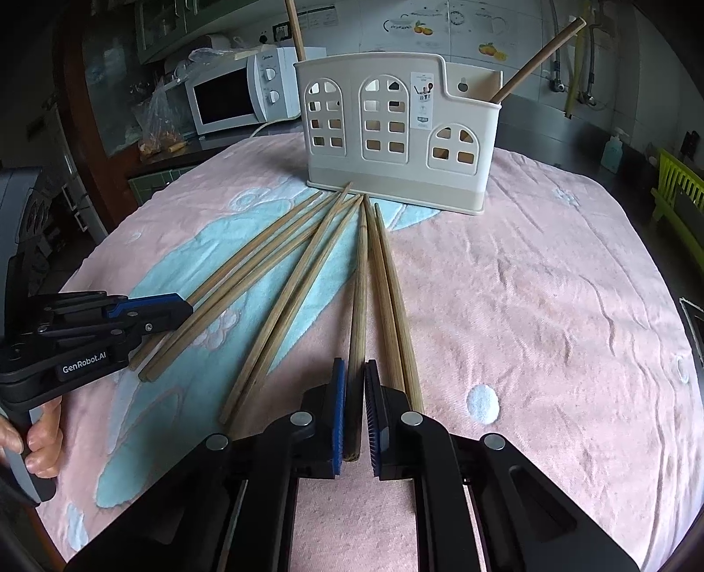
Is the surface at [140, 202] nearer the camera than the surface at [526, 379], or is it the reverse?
The surface at [526, 379].

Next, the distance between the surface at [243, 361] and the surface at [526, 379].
16.1 centimeters.

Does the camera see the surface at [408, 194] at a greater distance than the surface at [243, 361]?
Yes.

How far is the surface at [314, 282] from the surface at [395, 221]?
9.5 centimeters.

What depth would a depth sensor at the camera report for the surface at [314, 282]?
18.4 centimeters.

